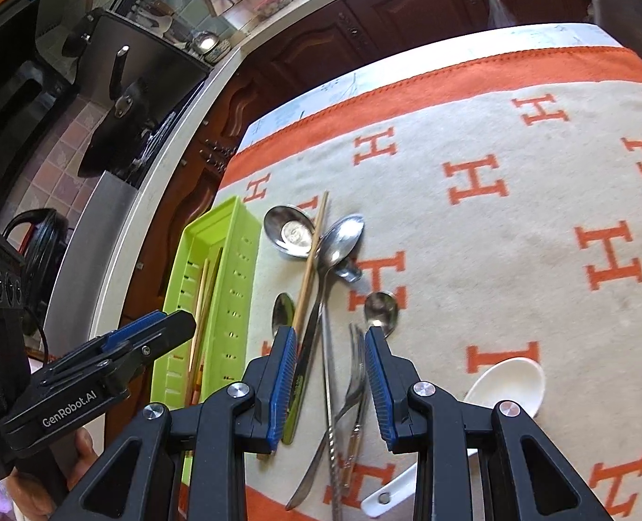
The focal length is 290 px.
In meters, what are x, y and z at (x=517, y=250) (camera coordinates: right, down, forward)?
(0.129, -0.007, 0.157)

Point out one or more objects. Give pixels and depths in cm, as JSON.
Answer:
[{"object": "tray", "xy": [242, 235], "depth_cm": 29.8}, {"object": "white ceramic spoon", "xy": [508, 384], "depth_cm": 12.5}, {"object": "fork", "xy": [356, 375], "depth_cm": 19.0}, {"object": "metal chopstick", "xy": [328, 389], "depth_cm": 19.3}]

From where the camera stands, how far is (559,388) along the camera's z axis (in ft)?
0.35

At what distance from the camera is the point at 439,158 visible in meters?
0.22

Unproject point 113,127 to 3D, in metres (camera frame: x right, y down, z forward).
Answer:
(-0.522, -0.335, 0.520)

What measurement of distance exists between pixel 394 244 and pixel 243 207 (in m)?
0.17

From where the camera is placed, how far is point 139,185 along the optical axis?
1.648 ft

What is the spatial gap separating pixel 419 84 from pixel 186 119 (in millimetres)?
494

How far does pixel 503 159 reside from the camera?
186 millimetres

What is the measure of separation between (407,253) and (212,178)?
53.9 cm

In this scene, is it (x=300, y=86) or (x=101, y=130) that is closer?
(x=101, y=130)

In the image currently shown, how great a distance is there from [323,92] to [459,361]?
0.43 meters

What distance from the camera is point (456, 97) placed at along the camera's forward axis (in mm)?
240

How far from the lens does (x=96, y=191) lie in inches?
15.96

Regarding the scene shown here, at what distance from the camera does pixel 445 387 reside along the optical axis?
15.2cm

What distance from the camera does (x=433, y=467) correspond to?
0.163 ft

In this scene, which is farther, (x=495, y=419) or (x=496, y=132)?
(x=496, y=132)

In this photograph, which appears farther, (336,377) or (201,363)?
(201,363)
